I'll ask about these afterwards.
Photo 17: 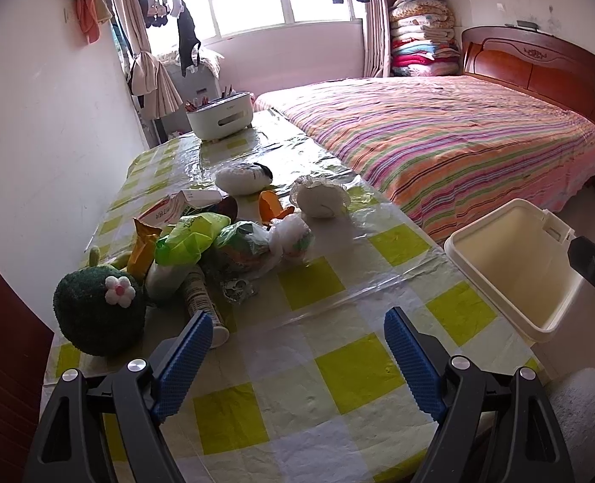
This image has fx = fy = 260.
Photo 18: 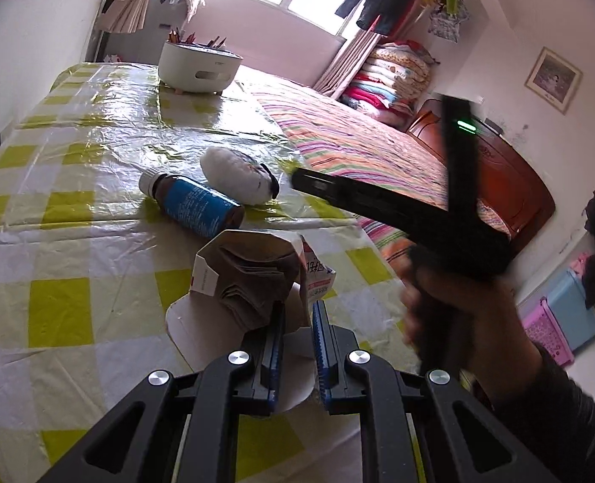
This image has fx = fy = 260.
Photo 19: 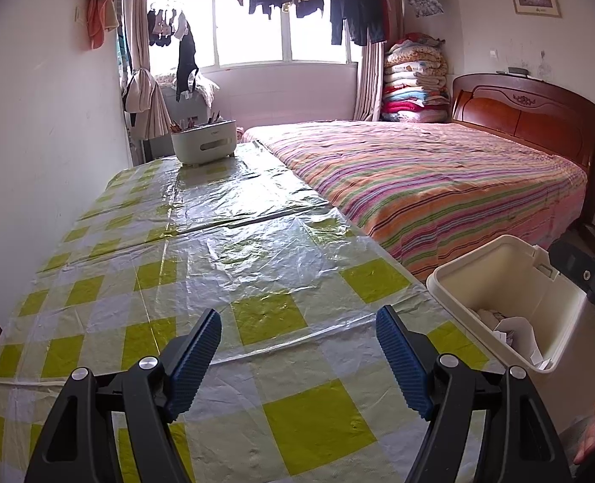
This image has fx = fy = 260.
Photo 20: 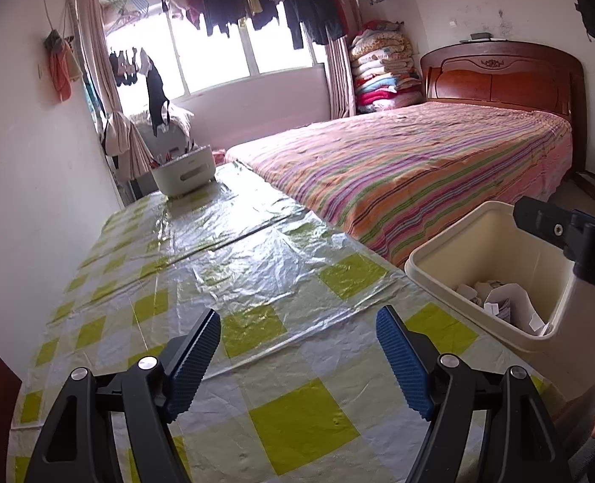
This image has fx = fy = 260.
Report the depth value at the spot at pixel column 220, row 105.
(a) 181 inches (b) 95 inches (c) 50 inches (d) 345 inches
b
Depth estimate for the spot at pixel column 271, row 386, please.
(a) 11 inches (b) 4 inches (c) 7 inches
c
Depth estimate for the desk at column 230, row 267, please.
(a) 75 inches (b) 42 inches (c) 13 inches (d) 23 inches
c
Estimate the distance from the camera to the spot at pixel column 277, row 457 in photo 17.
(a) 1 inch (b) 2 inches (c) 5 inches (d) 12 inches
c
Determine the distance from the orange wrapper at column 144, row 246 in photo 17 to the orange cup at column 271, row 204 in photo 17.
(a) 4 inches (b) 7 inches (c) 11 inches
b
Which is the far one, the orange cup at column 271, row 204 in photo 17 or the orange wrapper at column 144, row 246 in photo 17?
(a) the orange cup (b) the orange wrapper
a
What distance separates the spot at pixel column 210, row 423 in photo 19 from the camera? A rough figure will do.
5 inches.
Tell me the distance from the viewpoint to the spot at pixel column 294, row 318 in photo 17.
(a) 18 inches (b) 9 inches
b
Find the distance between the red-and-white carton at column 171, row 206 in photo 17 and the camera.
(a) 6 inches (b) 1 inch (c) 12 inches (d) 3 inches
c
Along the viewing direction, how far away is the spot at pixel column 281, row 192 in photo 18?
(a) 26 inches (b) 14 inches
b
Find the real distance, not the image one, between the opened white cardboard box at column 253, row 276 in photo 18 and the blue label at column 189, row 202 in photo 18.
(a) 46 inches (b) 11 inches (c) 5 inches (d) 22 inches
c
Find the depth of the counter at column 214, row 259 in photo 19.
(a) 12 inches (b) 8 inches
a
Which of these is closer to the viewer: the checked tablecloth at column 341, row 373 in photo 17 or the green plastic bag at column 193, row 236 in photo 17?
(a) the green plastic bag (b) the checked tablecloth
b
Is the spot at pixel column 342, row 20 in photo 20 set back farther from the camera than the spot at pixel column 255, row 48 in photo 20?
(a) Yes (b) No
b
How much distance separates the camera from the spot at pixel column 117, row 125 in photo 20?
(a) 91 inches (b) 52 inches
b
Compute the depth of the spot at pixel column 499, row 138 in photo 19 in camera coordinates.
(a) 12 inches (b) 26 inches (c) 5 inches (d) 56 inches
d
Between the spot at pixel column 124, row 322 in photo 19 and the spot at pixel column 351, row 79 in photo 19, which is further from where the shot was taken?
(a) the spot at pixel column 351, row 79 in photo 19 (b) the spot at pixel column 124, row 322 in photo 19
a
